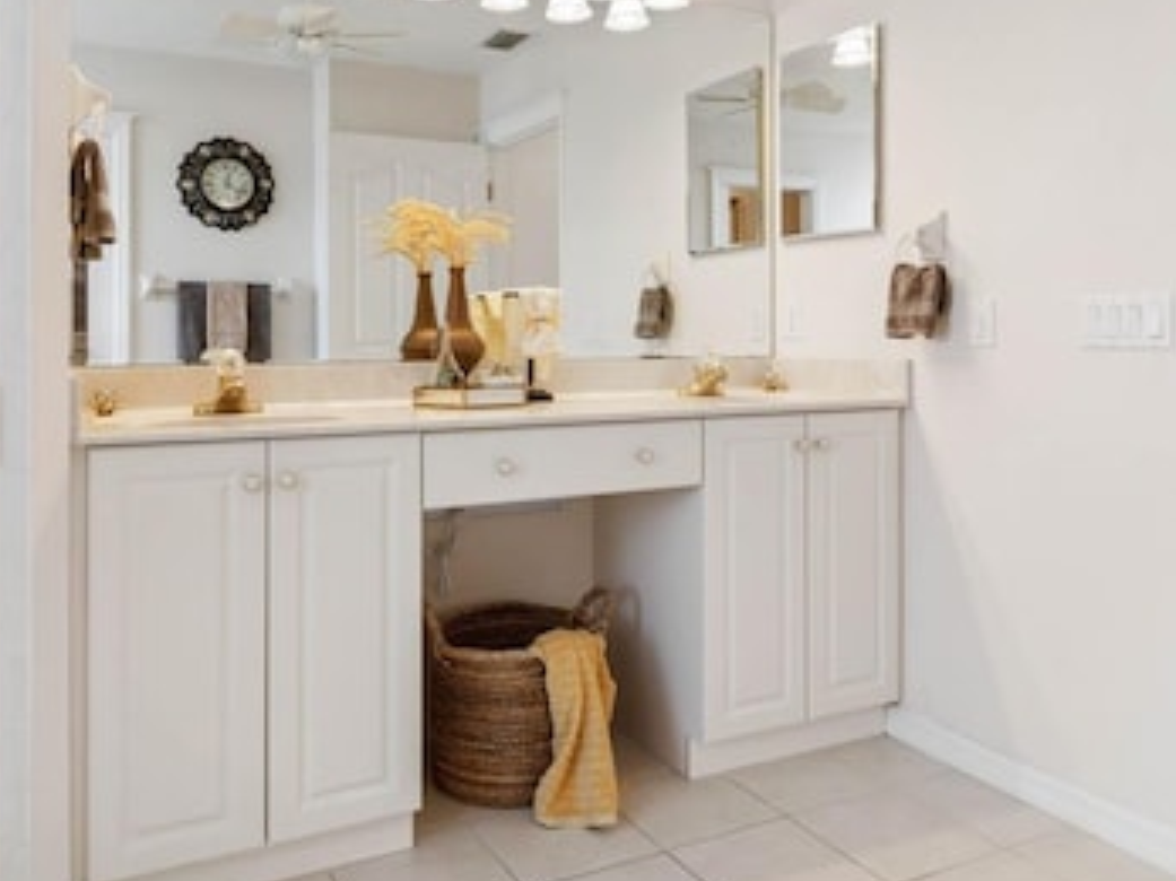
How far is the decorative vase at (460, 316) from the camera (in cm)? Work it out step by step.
Edge pixels: (448, 269), (473, 371)
Physical size ≈ 25.5 cm
Apparent size = sqrt((473 - 448)^2 + (371 - 269)^2) = 105 px
Focal length ≈ 1020 px
Distance from the camera = focal length * physical size / apparent size = 1020 * 25.5 / 105 = 247.7 cm
